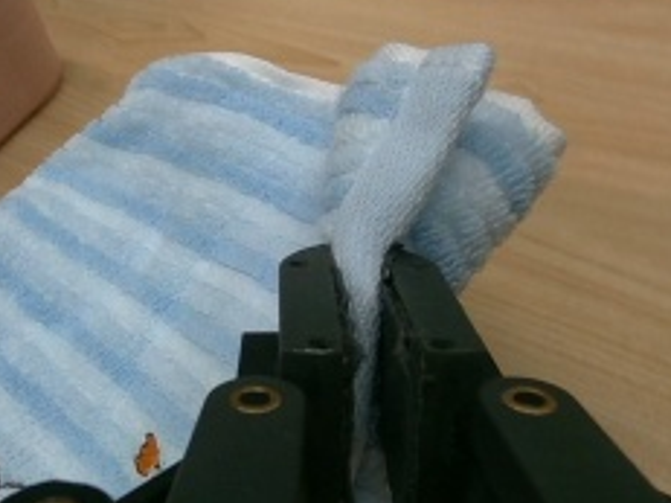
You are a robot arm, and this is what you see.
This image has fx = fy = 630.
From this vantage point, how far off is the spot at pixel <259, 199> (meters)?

It's about 0.167 m away.

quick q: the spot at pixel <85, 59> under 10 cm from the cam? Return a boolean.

False

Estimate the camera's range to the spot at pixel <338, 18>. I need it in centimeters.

I'd say 28.9 cm.

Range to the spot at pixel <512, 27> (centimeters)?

Estimated at 26.9 cm.

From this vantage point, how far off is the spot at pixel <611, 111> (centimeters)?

Roughly 23.3 cm.

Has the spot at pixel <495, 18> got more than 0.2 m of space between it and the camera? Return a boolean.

True

